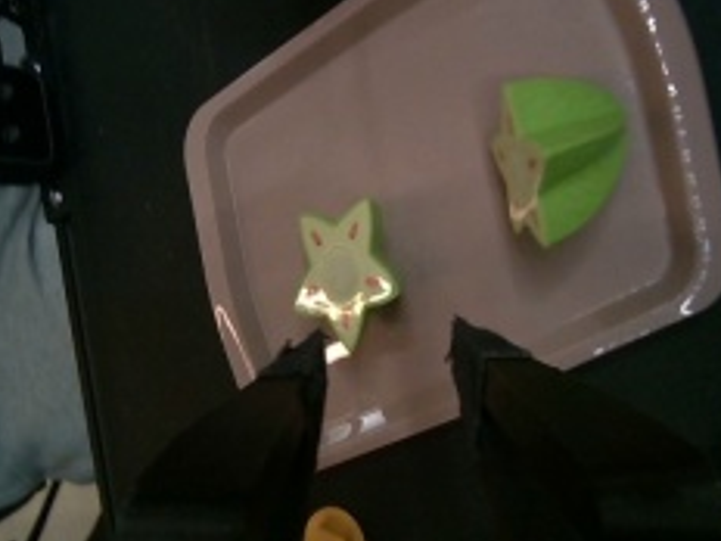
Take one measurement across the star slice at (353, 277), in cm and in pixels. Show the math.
Actual size ~ 4.2 cm
Edge pixels: (298, 294), (388, 267)
Size in the image = sqrt((388 - 298)**2 + (294 - 267)**2) = 94 px
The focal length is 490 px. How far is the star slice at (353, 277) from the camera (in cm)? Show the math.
Depth = focal length * actual size / size in the image = 490 * 4.2 / 94 = 21.9 cm
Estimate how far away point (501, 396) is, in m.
0.106
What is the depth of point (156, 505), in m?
0.073
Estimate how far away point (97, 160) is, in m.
0.297
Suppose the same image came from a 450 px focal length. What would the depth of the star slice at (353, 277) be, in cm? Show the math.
Depth = focal length * actual size / size in the image = 450 * 4.2 / 94 = 20.1 cm
